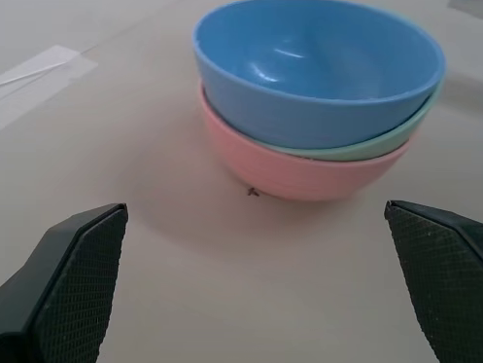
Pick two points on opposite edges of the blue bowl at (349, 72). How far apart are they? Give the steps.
True size ≈ 12.4 cm
Edges: (200, 72), (444, 72)
Size in pixels = 444 − 200 = 244 px
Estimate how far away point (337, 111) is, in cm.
16.9
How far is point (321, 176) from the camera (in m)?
0.191
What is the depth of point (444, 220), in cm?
7.8
